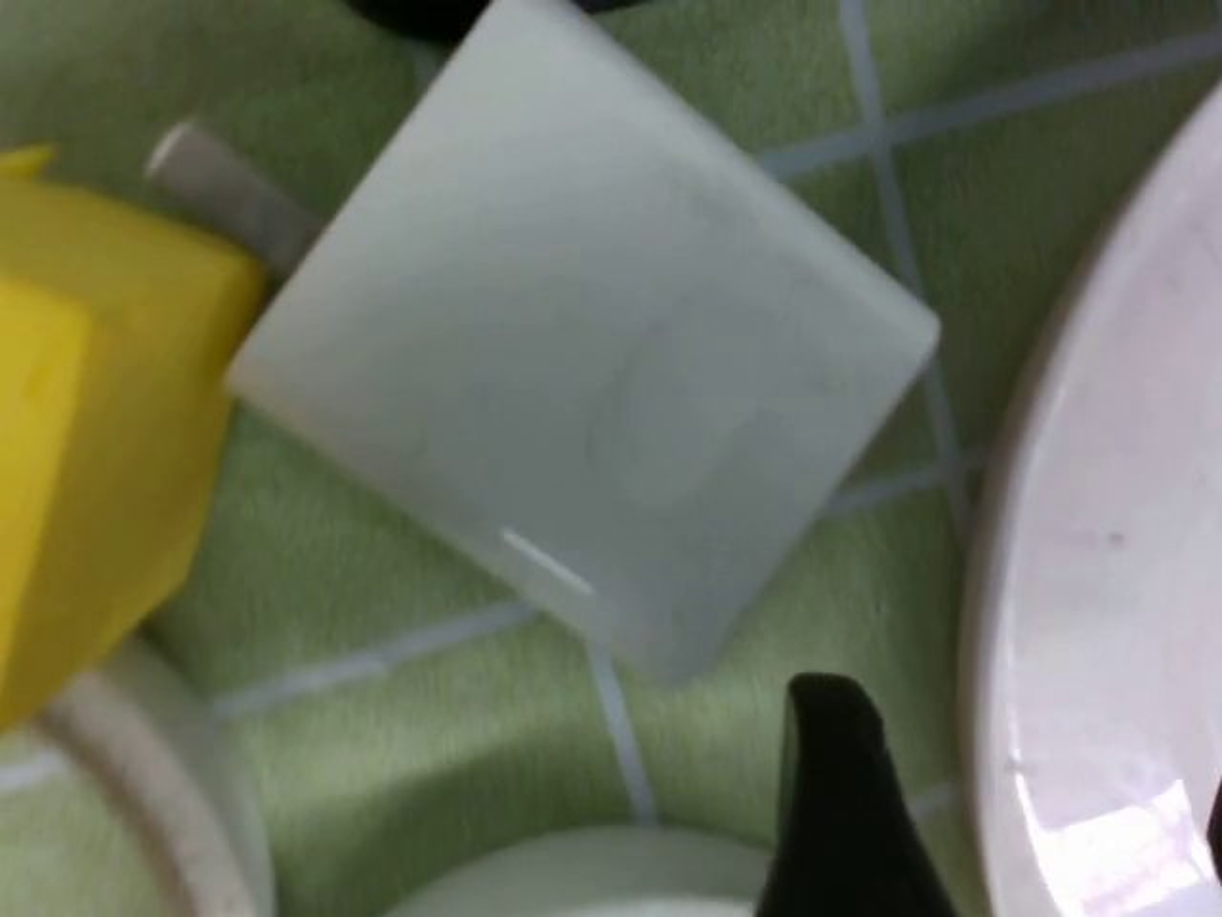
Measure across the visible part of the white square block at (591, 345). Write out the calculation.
True size ≈ 5.6 cm
Endpoints: (449, 541), (736, 147)
Apparent size = √((736 − 449)² + (541 − 147)²) = 487 px
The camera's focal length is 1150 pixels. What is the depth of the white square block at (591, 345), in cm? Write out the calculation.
Distance from the camera = focal length × true size / apparent size = 1150 × 5.6 / 487 = 13.2 cm
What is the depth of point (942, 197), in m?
0.160
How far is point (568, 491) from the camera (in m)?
0.135
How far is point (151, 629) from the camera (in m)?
0.151
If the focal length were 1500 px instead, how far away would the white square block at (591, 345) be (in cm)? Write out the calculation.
Distance from the camera = focal length × true size / apparent size = 1500 × 5.6 / 487 = 17.2 cm
